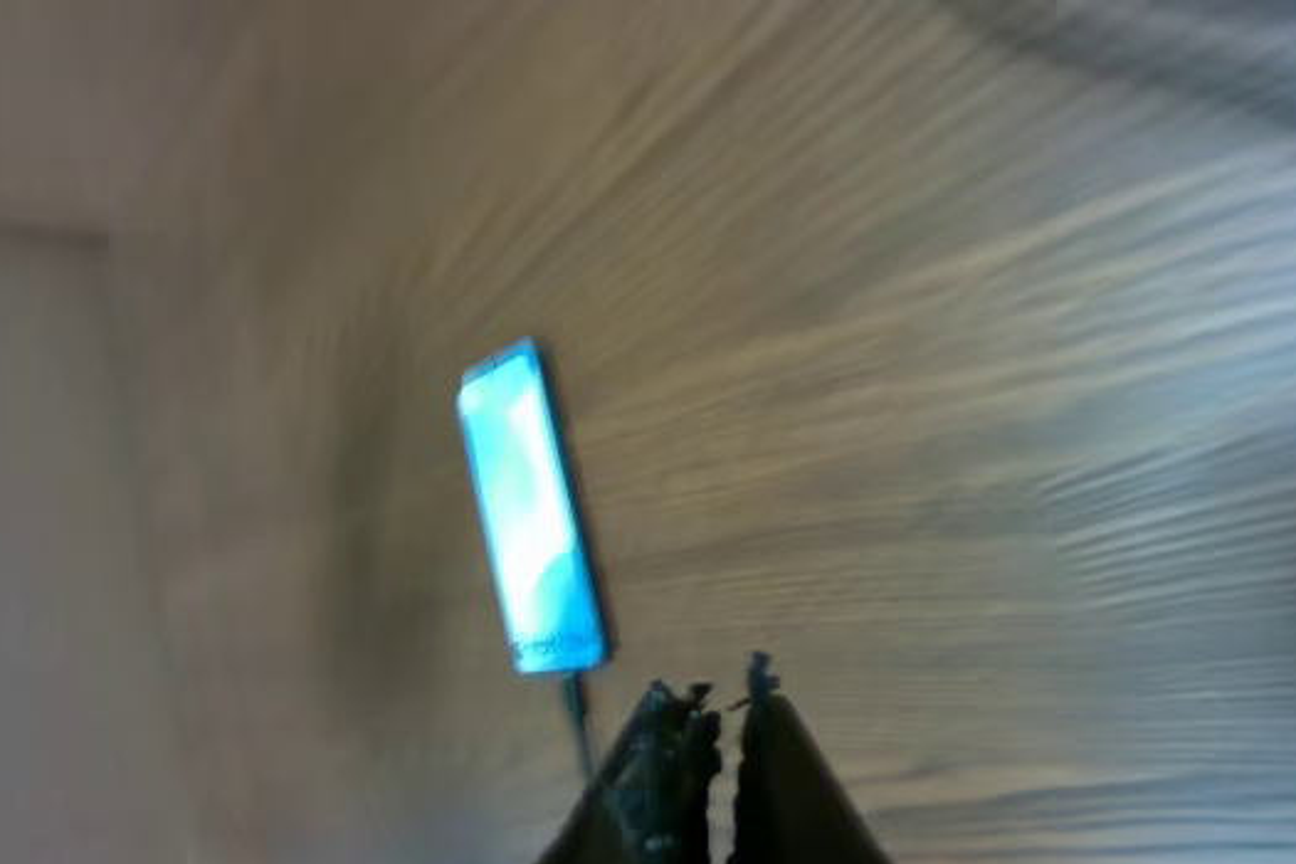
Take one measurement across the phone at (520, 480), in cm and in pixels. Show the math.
Actual span ~ 16.0 cm
Opposite edges: (492, 357), (564, 670)
Apparent span = sqrt((564 - 492)**2 + (670 - 357)**2) = 321 px
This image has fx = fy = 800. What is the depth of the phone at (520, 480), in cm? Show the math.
Distance from the camera = focal length * actual span / apparent span = 800 * 16.0 / 321 = 39.9 cm
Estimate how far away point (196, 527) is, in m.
0.766
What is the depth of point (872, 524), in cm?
28.4
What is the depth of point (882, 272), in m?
0.273
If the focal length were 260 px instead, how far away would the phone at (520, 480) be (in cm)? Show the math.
Distance from the camera = focal length * actual span / apparent span = 260 * 16.0 / 321 = 13.0 cm
